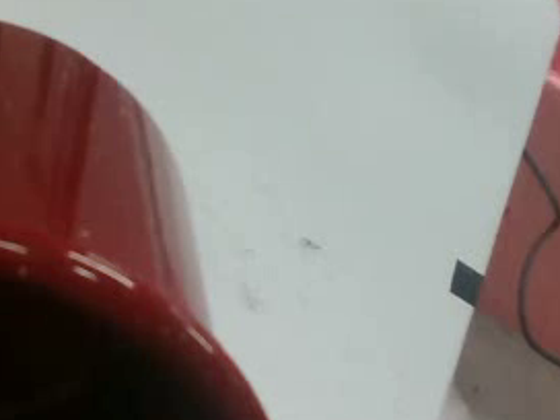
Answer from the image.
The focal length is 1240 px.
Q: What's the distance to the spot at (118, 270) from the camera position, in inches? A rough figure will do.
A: around 6 in
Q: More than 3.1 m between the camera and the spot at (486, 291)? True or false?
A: false
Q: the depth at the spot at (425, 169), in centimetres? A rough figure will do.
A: around 57 cm
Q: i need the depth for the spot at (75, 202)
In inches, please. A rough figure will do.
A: around 6 in
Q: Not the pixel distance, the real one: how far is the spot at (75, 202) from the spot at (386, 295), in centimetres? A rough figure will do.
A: around 38 cm
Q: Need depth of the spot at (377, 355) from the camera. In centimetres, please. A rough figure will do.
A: around 51 cm
